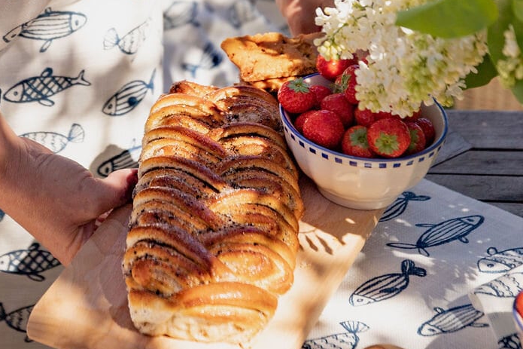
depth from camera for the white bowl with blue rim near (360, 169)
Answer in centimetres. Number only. 149.0
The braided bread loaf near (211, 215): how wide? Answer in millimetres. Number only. 148
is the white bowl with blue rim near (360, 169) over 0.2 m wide no
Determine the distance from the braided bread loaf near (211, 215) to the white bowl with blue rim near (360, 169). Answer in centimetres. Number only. 14.4
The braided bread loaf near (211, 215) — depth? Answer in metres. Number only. 1.465
